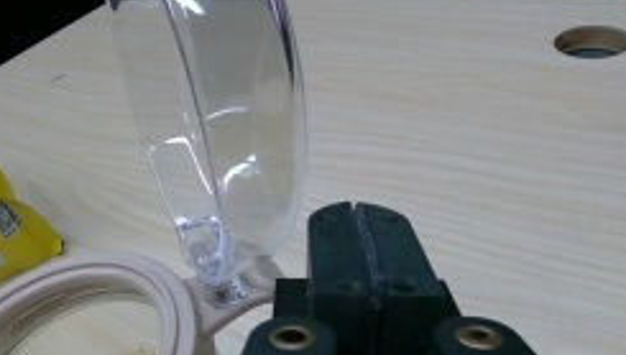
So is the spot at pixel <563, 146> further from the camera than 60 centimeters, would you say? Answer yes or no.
no

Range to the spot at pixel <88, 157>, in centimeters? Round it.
40 centimeters

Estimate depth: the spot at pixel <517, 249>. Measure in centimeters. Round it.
26 centimeters

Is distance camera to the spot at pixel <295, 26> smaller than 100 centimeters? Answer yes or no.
yes

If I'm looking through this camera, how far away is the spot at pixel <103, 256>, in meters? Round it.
0.16 meters

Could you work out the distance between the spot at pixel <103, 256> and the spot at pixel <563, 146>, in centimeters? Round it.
25 centimeters

